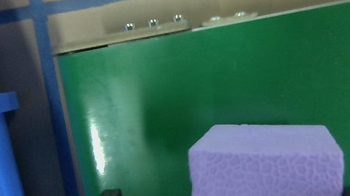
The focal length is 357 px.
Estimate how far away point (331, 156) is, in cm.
14.1
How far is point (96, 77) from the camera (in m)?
0.200
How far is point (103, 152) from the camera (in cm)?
20.2
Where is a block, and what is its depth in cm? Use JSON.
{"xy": [265, 187], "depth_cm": 14.6}
